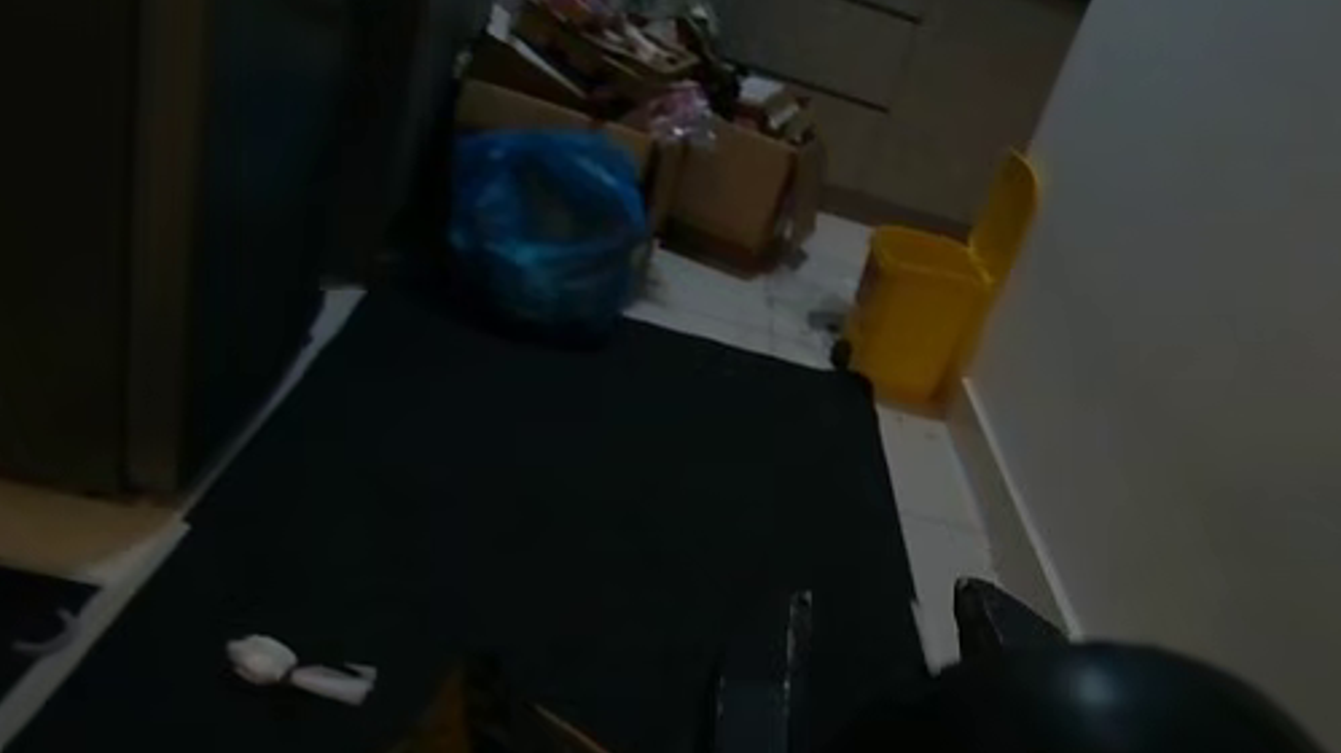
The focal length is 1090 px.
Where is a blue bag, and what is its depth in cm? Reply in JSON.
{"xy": [549, 229], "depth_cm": 167.5}
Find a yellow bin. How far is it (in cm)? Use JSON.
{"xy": [933, 340], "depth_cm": 185.6}
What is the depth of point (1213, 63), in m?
1.334
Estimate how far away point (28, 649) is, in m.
0.951
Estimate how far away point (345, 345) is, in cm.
151.7
